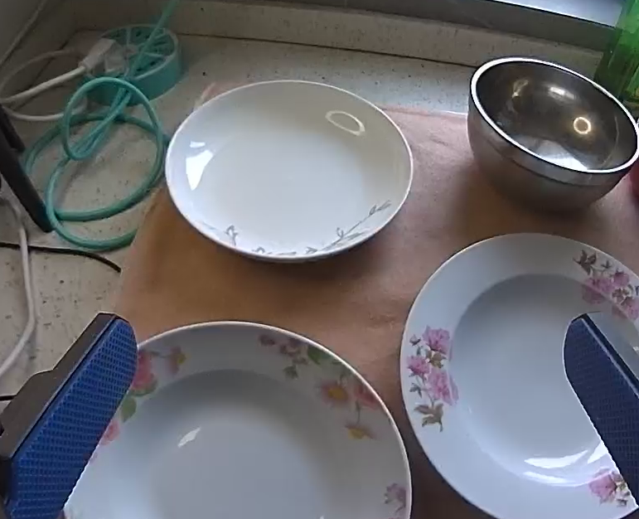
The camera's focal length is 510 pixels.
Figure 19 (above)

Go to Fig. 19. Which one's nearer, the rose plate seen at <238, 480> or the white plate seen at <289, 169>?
The nearer one is the rose plate.
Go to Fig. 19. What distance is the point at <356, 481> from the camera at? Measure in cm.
Roughly 23.7 cm from the viewpoint.
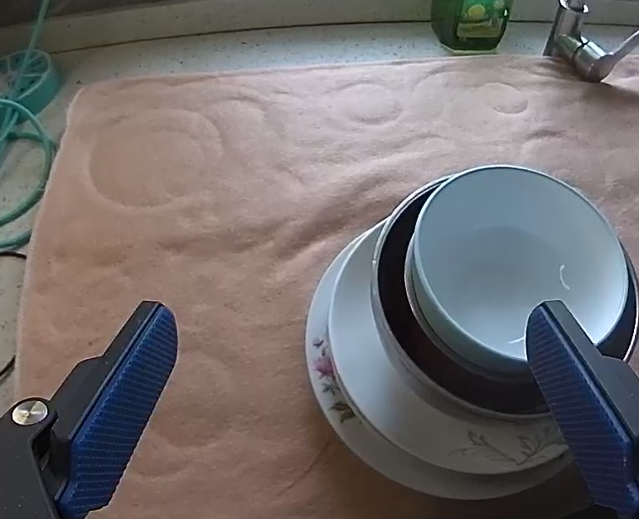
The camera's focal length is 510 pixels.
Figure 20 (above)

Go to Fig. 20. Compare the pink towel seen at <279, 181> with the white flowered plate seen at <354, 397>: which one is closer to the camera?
The white flowered plate is closer.
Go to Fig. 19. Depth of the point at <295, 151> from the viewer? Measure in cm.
That's 37.8 cm.
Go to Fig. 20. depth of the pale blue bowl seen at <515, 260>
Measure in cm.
22.4 cm from the camera.
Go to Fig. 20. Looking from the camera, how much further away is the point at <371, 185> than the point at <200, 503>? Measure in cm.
12.3 cm, approximately.
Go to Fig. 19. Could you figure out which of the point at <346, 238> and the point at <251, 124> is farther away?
That would be the point at <251, 124>.
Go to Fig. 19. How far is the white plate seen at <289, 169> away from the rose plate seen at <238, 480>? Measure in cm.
Around 21.8 cm, point to point.
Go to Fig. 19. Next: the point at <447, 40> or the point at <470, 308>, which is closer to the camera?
The closer one is the point at <470, 308>.
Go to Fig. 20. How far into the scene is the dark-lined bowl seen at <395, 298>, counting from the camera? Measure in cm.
Maybe 22.3 cm.
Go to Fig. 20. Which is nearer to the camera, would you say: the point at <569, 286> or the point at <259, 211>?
The point at <569, 286> is the nearer one.
